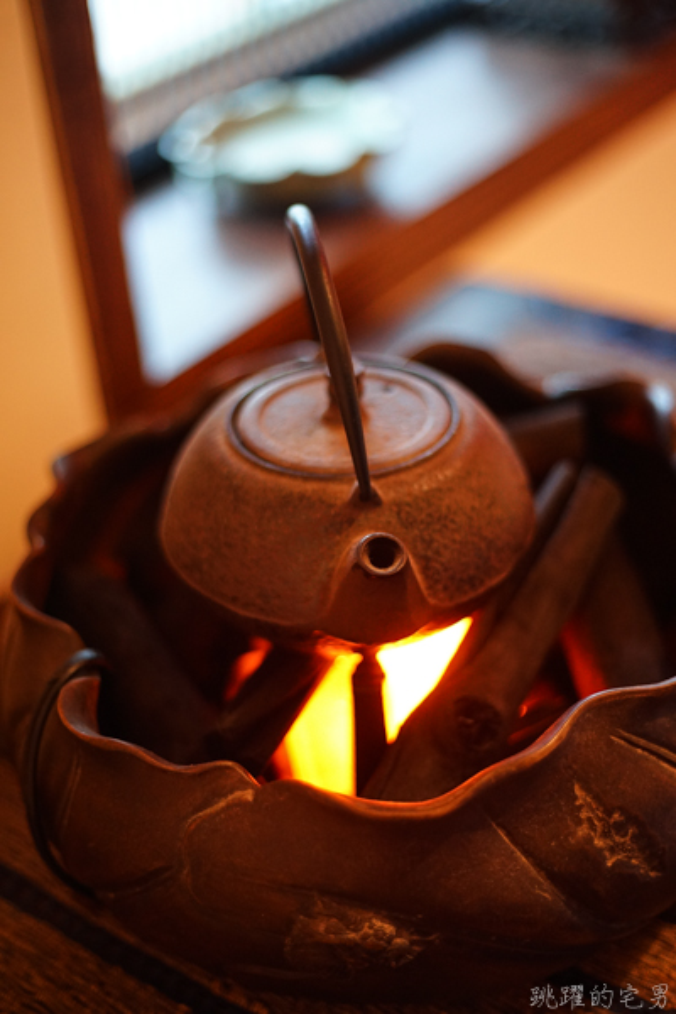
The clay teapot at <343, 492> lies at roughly 63.4 cm from the camera.
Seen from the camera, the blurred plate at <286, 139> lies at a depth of 130.8 cm.
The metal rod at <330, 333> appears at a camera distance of 57.9 cm.
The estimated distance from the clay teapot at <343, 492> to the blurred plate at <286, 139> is 74.9 cm.
